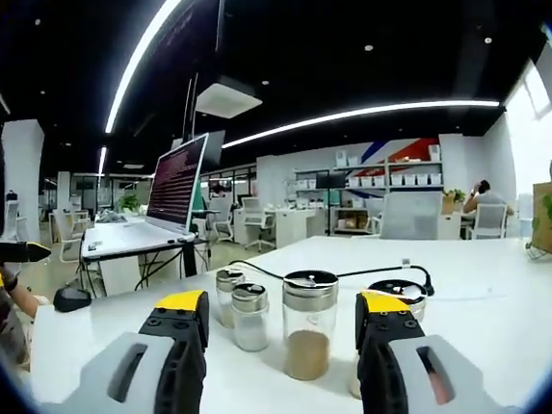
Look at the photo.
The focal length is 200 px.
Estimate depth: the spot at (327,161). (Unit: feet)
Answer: Roughly 17.4 ft.
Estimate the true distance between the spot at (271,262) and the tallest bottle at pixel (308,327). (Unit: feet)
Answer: Roughly 1.6 ft.
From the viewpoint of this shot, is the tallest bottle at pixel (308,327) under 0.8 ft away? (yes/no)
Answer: Yes.
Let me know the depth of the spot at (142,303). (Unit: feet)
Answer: Roughly 1.0 ft.
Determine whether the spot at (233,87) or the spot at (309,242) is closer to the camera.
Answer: The spot at (309,242).
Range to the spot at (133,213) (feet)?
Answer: Roughly 7.4 ft.
